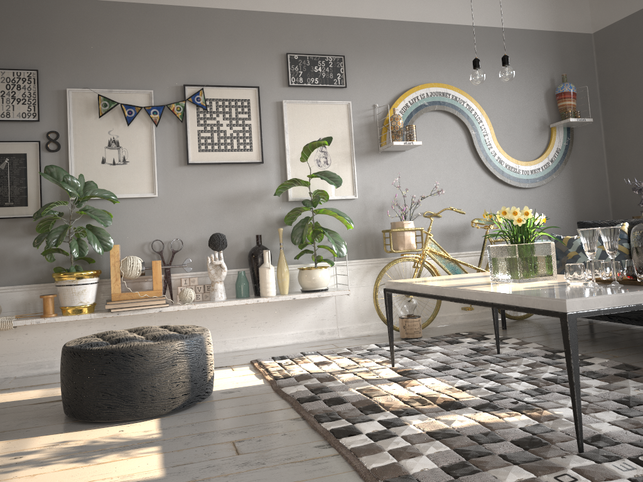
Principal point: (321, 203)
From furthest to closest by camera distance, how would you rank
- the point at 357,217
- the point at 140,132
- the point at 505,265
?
the point at 357,217 > the point at 140,132 > the point at 505,265

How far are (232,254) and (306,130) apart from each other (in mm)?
1139

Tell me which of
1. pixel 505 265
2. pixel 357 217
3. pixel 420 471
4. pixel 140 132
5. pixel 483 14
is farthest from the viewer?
pixel 483 14

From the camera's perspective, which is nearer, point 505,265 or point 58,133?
point 505,265

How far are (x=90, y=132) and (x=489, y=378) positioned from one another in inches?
121

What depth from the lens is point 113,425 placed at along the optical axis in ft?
8.09

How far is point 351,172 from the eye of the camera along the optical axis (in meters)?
4.51

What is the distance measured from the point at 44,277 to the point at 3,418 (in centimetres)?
127

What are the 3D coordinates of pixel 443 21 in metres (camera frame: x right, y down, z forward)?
(1.08, -1.62, 4.94)

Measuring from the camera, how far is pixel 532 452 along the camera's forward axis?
1808 millimetres

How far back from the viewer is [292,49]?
448 centimetres

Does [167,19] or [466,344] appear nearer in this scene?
[466,344]

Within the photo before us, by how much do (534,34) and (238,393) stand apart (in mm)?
4251

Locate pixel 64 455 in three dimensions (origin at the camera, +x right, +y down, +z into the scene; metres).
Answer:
(-0.98, 0.96, 2.12)

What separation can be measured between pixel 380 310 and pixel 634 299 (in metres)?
2.52

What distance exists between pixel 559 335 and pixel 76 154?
142 inches

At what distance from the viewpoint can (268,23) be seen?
4.44 m

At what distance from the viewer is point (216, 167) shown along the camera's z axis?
166 inches

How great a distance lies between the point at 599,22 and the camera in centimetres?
534

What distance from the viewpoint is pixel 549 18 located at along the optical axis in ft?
17.4

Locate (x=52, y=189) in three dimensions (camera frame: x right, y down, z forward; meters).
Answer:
(-1.87, -0.09, 3.85)

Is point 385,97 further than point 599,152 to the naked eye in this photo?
No

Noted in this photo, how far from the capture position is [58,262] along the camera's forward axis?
3.82m
